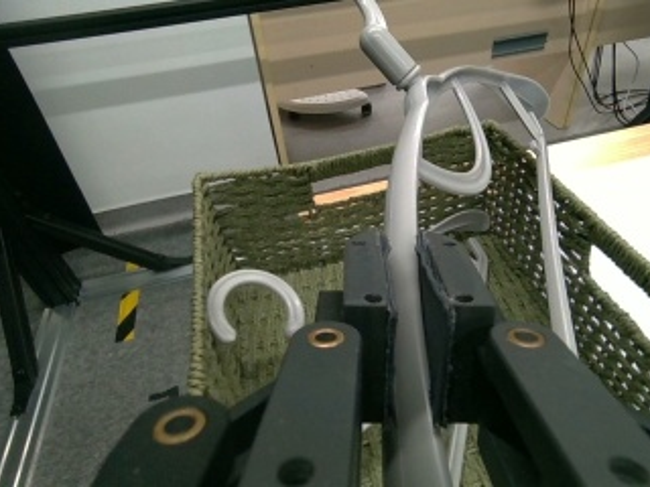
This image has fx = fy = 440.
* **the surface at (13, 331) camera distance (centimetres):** 110
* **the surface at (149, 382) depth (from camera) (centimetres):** 110
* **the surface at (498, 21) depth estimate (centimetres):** 144
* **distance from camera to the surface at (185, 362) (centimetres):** 113
